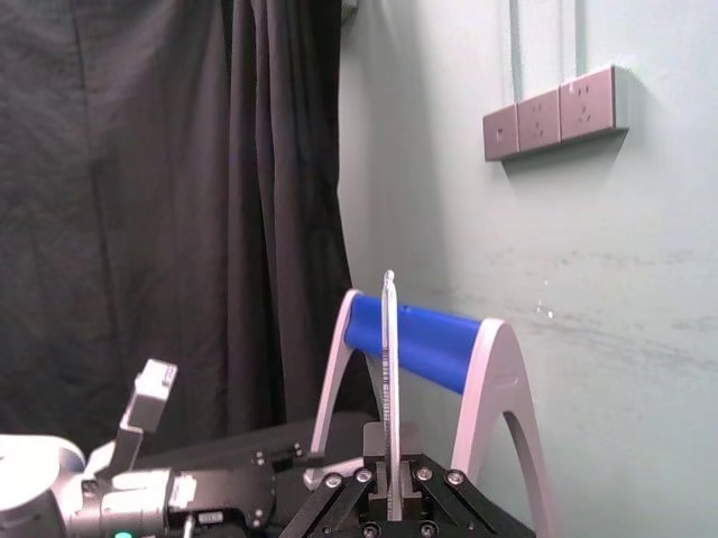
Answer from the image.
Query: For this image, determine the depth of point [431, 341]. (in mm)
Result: 456 millimeters
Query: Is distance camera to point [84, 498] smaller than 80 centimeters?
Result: Yes
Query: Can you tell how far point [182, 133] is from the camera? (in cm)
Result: 119.7 centimeters
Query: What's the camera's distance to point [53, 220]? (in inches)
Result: 46.8 inches
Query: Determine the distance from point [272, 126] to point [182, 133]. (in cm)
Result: 30.6 centimeters
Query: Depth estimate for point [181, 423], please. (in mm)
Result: 1242 millimeters
